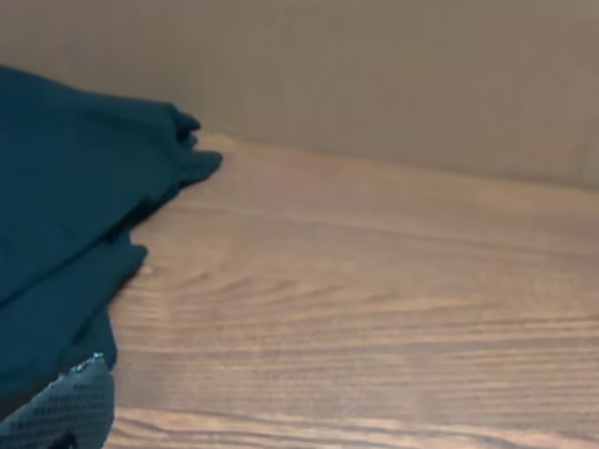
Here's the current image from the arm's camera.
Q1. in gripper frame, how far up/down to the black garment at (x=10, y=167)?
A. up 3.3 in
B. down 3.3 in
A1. B

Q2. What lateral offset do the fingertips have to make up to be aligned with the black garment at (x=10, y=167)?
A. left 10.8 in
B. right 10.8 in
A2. A

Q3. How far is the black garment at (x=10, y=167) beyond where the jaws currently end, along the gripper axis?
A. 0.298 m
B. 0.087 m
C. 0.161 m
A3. A

